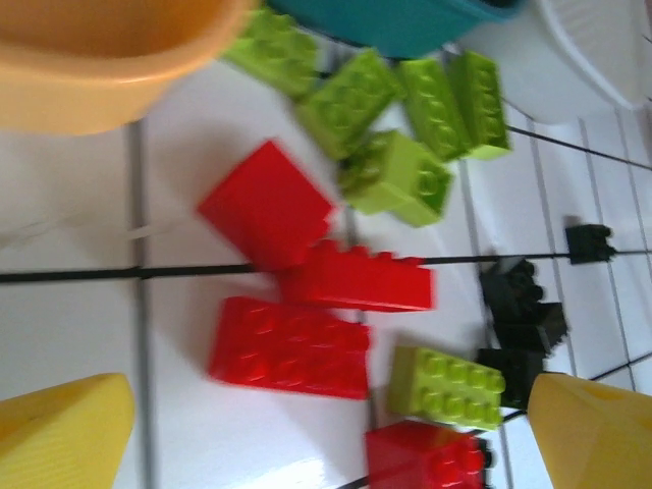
Prompt: The red bricks at 290,346, length end to end? (in centimetres) Number only.
Response: 6.2

Prompt: how far away is the lime brick at 448,386 from the camera in this shot
(in centimetres) Number only.
Response: 19.6

Prompt: Can you tell whether the lime brick at 448,386 is broader than 6.5 cm? (Y/N)
Response: N

Prompt: Estimate the camera's range to the orange-yellow tray at 92,61. (in centimetres) Number only.
Response: 8.5

